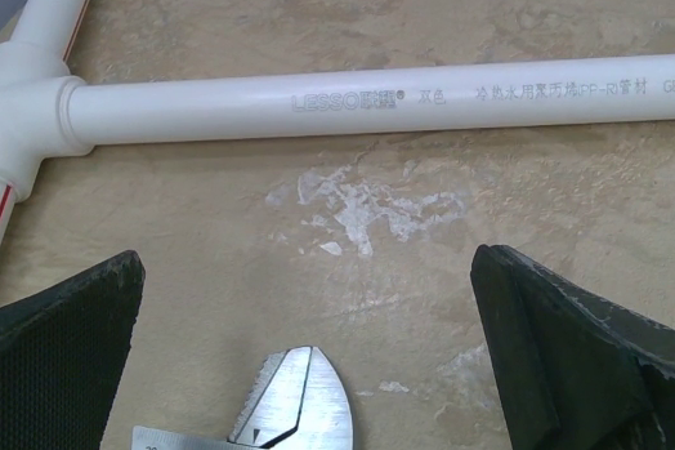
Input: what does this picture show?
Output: a gripper's two dark fingers are over a worn brownish surface with white plastic piping and a metal tool on it.
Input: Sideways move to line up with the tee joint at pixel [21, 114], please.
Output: left by 124 mm
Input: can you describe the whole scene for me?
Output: a white pipe with lesso printed on it runs across the top and joins a white fitting on the left, where other pipe pieces with red stripes also connect. below it, the tan surface has some whitish scuffs and patches. two black gripper fingers come in from the sides, and the silver jaws of a metal tool poke up at the bottom.
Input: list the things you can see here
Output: white pipes, pipe fitting, metal tool, black gripper fingers
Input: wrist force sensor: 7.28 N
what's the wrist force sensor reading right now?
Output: the wrist force sensor reads 7.28 N.
